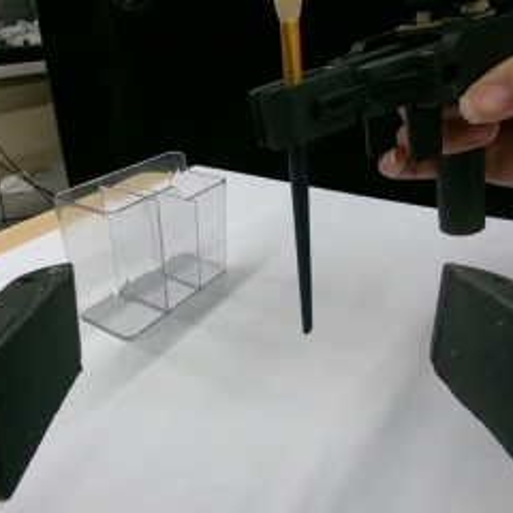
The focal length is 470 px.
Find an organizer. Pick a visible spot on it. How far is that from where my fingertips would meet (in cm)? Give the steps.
Where the fingertips would meet: at (259, 287), depth ≈ 11.4 cm
Organizer: at (142, 257), depth ≈ 32.6 cm
Ahead = object depth - fingertip depth = 32.6 - 11.4 = 21.2 cm
Right of the fingertips ≈ -6.4 cm
Down from the fingertips ≈ -0.7 cm
Total distance = √(ahead² + right² + down²) = √(21.2² + (-6.4)² + (-0.7)²) = 22.2 cm
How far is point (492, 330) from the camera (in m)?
0.075
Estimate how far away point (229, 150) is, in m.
1.218
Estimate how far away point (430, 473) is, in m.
0.241
